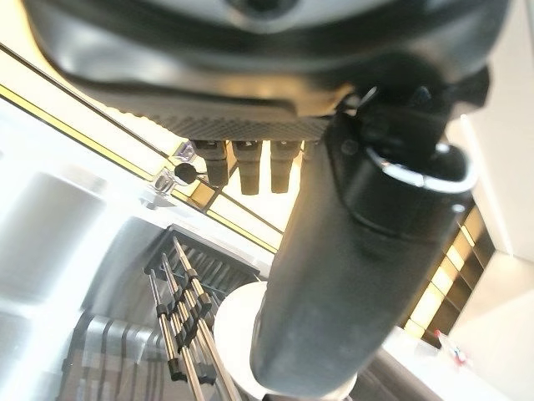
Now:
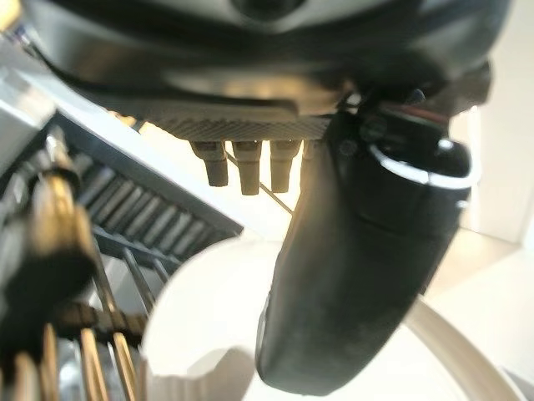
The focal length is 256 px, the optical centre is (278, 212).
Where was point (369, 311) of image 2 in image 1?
on the gripper
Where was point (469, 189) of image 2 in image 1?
on the gripper
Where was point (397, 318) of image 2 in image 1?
on the gripper
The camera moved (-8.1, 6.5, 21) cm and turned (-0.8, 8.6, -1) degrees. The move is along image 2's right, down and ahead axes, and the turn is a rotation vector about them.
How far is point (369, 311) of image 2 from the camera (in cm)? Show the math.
Match in image 1: it moves with the camera, so can't triangulate
Estimated depth ≈ 6.3 cm
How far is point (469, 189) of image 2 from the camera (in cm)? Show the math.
Match in image 1: it moves with the camera, so can't triangulate
Estimated depth ≈ 4.8 cm
